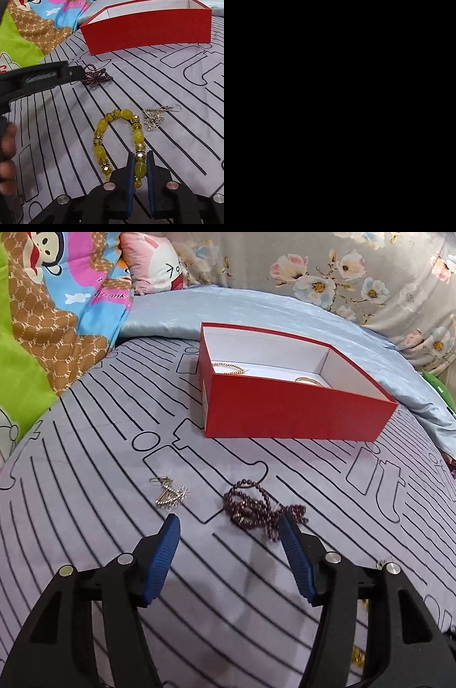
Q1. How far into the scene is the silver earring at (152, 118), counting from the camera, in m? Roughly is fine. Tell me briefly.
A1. Estimated at 0.15 metres.

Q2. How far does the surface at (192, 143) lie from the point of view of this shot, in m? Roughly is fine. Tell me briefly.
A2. The depth is 0.12 metres.

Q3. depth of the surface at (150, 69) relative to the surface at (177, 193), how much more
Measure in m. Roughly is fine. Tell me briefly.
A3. By about 0.13 metres.

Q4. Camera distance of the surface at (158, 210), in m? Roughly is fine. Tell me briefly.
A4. The depth is 0.06 metres.

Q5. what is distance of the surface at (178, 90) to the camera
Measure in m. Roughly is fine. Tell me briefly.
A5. Somewhere near 0.16 metres.

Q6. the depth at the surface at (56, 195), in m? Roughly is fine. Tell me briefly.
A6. Approximately 0.13 metres.

